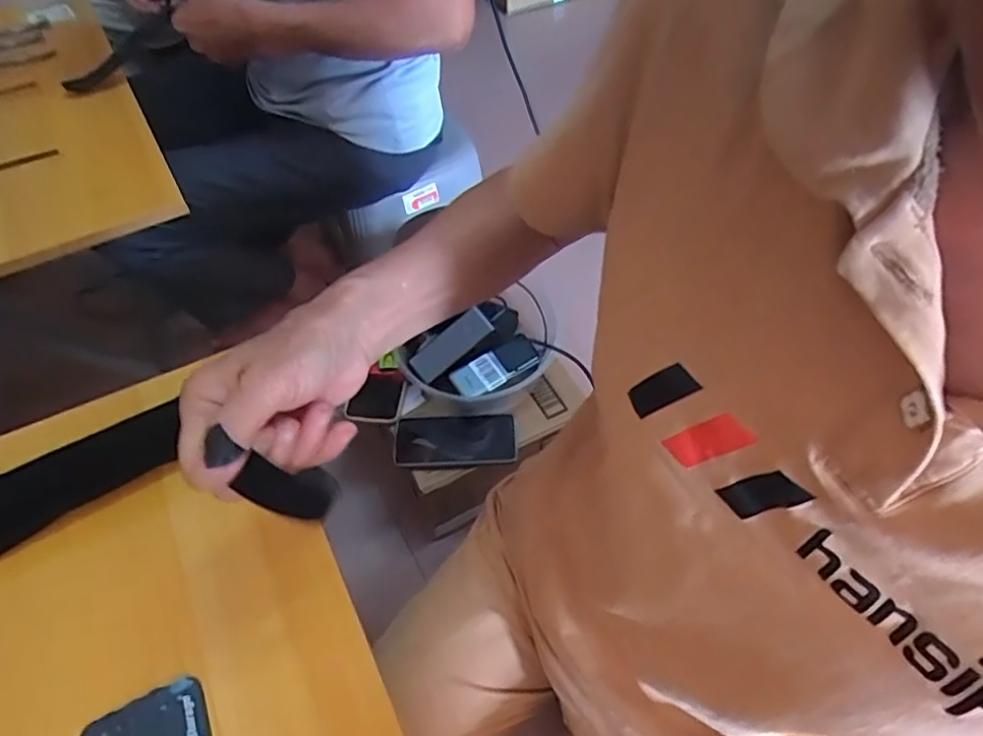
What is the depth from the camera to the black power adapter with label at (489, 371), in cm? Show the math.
Edge pixels: (456, 390), (536, 346)
Physical size parallel to the image plane ≈ 12.8 cm
Size in pixels = √((536 − 456)² + (390 − 346)²) = 91 px
Focal length ≈ 610 px
Depth = focal length × physical size / size in pixels = 610 × 12.8 / 91 = 85.8 cm
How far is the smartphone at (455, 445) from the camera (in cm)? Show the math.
Edge pixels: (393, 445), (516, 439)
Physical size parallel to the image plane ≈ 16.7 cm
Size in pixels = √((516 − 393)² + (445 − 439)²) = 123 px
Depth = focal length × physical size / size in pixels = 610 × 16.7 / 123 = 82.8 cm
